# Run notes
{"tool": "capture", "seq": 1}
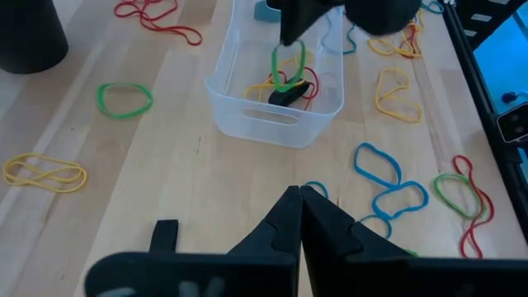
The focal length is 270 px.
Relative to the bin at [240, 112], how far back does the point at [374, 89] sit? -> 0.126 metres
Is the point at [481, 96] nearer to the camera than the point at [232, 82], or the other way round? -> the point at [232, 82]
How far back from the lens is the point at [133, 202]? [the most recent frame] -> 0.269 metres
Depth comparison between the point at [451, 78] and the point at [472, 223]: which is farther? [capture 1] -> the point at [451, 78]
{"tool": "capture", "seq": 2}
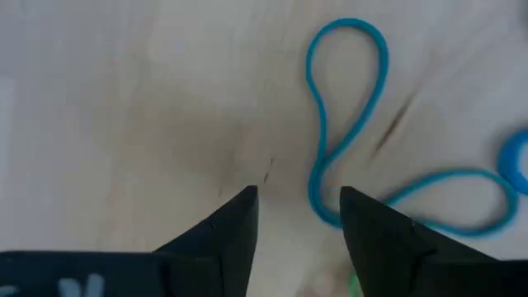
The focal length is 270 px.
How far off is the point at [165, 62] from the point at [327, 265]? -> 0.108 metres
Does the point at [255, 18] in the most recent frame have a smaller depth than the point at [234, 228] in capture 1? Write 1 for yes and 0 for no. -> 1
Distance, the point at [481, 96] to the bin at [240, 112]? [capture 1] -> 0.394 metres
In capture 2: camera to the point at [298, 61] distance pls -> 0.097 metres
